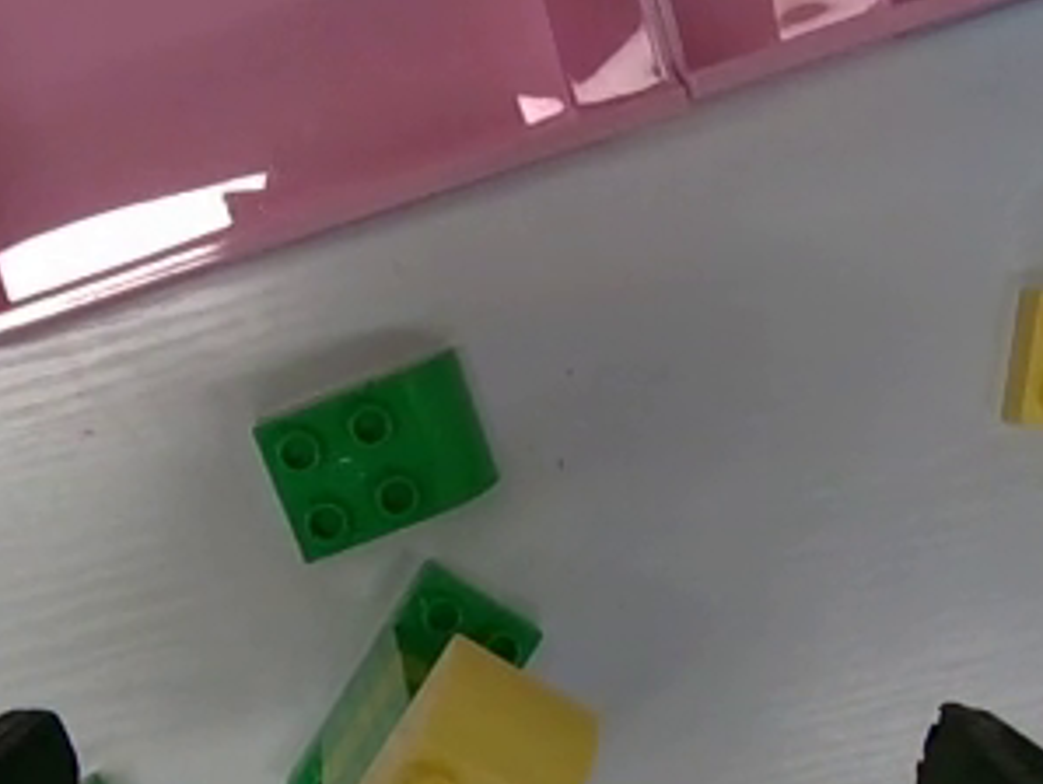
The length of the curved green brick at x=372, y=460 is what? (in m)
0.048 m

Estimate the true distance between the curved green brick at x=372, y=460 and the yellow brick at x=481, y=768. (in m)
0.082 m

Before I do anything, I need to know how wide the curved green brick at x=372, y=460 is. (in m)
0.031 m

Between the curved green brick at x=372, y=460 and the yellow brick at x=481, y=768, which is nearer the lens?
the yellow brick

